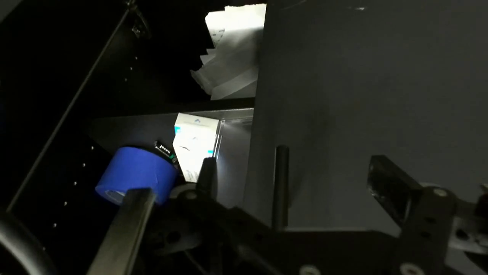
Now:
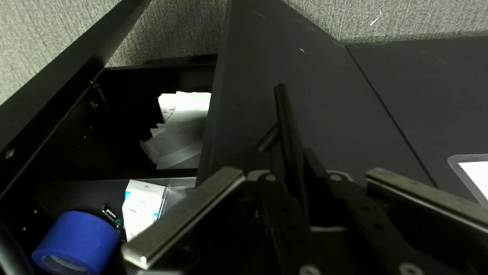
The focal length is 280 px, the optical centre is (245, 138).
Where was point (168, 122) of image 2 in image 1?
[218, 46]
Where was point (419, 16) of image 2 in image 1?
out of view
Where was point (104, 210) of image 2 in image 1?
[157, 146]
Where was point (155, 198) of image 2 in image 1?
[208, 133]
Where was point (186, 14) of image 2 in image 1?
out of view
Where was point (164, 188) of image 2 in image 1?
[218, 121]
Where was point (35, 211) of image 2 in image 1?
[92, 148]
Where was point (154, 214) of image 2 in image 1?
[209, 151]
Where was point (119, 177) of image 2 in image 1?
[169, 110]
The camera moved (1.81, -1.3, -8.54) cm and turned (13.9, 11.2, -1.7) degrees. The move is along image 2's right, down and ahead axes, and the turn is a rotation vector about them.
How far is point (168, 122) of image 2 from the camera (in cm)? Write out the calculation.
Same point in image 1: (218, 46)
Lens distortion: small
Corrected for the turn = (218, 46) rotated by (-13.9, -11.2, 1.7) degrees = (165, 114)
Shift in y = 114 - 122 = -8 px, too small to triangulate
Depth by eye ≈ 74.2 cm
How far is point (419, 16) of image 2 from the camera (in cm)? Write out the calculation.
Same point in image 1: out of view, so can't triangulate
Depth by eye ≈ 75.1 cm
